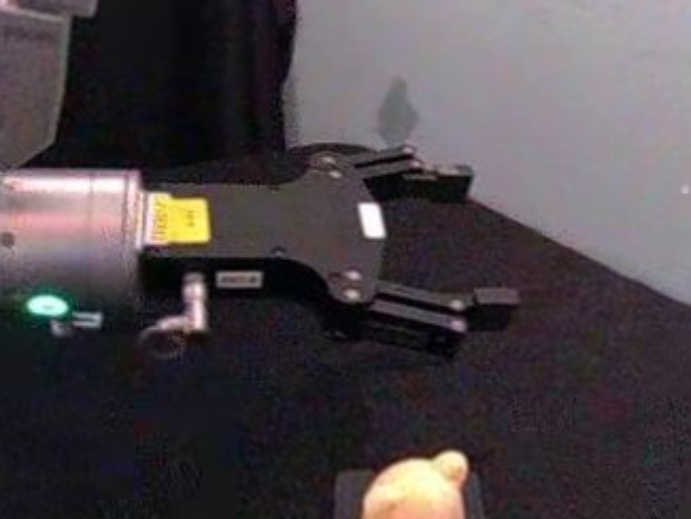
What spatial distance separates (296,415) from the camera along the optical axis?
1.497 feet

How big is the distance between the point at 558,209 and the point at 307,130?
417 millimetres

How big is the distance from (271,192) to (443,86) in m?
0.43

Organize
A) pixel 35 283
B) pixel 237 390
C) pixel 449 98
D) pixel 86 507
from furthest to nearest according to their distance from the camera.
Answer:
pixel 449 98 → pixel 237 390 → pixel 86 507 → pixel 35 283

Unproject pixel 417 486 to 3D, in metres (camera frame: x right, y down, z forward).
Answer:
(0.012, 0.037, 0.136)

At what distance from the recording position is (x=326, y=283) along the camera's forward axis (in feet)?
1.07

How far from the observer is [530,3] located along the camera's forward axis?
62.9 centimetres

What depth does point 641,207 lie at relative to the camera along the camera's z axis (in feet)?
1.92

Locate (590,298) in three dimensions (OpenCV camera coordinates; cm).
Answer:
(16.7, 2.7, 57.0)

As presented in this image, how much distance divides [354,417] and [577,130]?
29.7 cm

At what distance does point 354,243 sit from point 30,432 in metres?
0.22

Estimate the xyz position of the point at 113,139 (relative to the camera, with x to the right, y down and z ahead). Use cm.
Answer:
(-25.9, -13.5, 93.9)

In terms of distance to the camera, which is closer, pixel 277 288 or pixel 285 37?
pixel 277 288

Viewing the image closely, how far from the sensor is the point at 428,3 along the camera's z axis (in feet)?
2.42

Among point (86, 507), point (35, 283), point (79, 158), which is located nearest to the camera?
point (35, 283)

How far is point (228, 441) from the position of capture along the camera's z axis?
437 millimetres

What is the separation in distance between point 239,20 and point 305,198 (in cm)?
62.5

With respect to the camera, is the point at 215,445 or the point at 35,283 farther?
the point at 215,445

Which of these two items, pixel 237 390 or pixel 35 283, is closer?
pixel 35 283

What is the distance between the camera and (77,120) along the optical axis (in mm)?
913

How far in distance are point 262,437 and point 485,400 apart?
0.12 m

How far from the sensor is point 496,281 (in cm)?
59.6

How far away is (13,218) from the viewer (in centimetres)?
31.1
